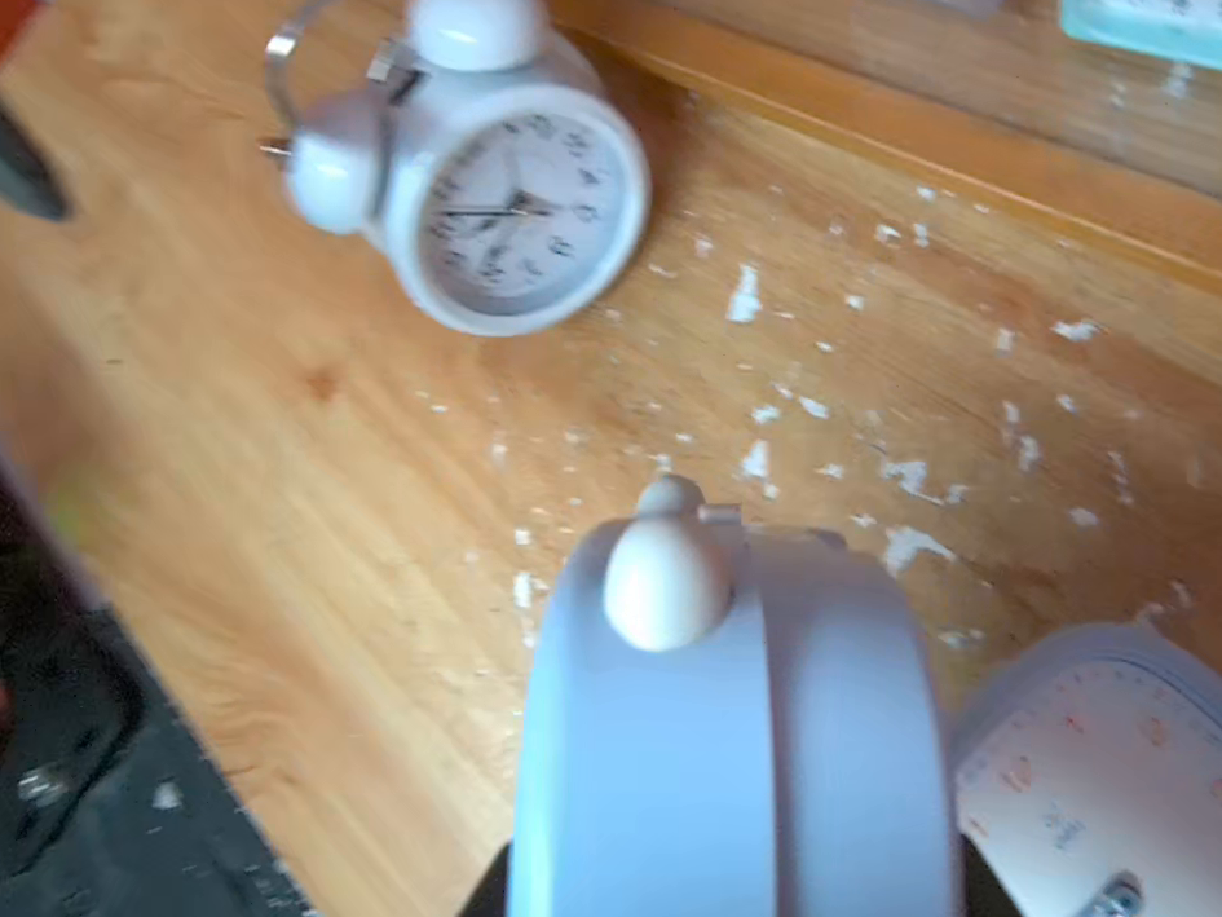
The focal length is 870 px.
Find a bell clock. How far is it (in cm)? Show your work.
Pixel: (488, 185)
Edge pixels: (334, 233), (577, 50)
Apparent size = sqrt((577 - 334)^2 + (233 - 50)^2) = 304 px
Real size ≈ 8.3 cm
Depth = focal length * real size / apparent size = 870 * 8.3 / 304 = 23.8 cm
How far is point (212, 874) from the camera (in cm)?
29.5
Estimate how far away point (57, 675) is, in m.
0.337
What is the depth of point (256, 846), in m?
0.293
